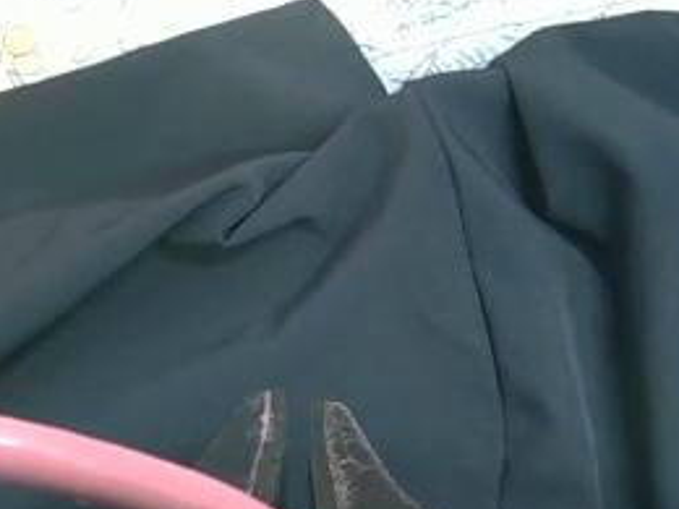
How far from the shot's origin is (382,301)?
28.4 centimetres

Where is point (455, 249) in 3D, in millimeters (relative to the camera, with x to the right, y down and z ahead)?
(33, -1, 290)

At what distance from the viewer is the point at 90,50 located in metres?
0.337

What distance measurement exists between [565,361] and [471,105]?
80 mm

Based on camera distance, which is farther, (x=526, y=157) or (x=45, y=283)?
(x=526, y=157)

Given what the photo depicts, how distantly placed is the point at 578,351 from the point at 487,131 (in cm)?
7.0

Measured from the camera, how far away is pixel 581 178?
0.302m

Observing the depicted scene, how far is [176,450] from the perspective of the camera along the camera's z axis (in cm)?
26.6

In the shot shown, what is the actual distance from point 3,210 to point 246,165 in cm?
6.9

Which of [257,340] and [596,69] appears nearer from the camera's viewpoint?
[257,340]

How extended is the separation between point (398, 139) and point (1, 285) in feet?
0.383

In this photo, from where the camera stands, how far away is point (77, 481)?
7.6cm

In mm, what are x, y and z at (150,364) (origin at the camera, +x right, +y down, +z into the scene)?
(-51, 30, 275)

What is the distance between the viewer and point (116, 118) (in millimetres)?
300

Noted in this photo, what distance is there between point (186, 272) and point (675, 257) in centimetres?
13.7

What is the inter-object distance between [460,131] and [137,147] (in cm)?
9.5

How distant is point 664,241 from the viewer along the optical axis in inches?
11.47

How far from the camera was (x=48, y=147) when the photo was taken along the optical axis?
0.292 m

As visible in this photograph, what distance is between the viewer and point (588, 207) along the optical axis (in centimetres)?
30.2

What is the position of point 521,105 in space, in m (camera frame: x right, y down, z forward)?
(0.053, -0.044, 0.306)
